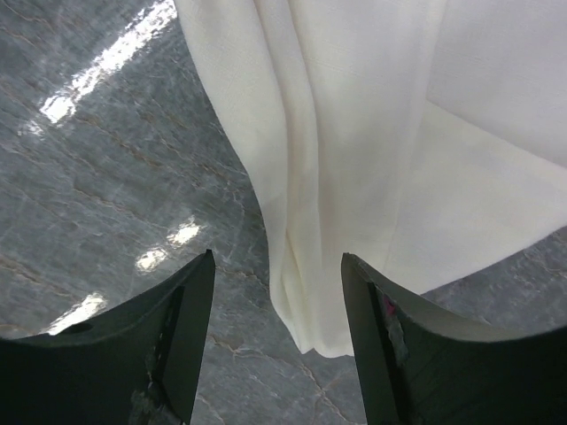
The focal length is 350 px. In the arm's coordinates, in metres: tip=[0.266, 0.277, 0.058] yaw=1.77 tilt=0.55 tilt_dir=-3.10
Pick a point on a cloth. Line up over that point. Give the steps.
Cloth: at (396, 127)
Going straight down, the gripper lands at: (271, 231)
Offset right in the picture ≈ 0.066 m
Offset up in the picture ≈ 0.052 m
Picture right, in the arm's axes = (cos(yaw), sin(yaw)) = (cos(1.77), sin(1.77)) = (-0.198, 0.980)
Picture up, in the arm's axes = (-sin(yaw), cos(yaw)) = (-0.980, -0.198)
Move = offset right × picture right + offset up × picture up = 0.066 × (-0.198, 0.980) + 0.052 × (-0.980, -0.198) = (-0.064, 0.054) m
Target = tip + move = (0.266, 0.277) + (-0.064, 0.054) = (0.202, 0.331) m
Length of the move = √((-0.064)² + 0.054²) = 0.084 m
Already lined up (within 0.02 m)? 0.084 ≥ 0.02, so no
